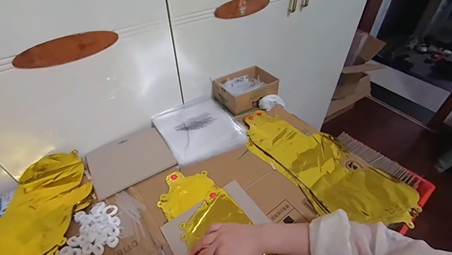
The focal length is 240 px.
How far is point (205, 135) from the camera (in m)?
0.68
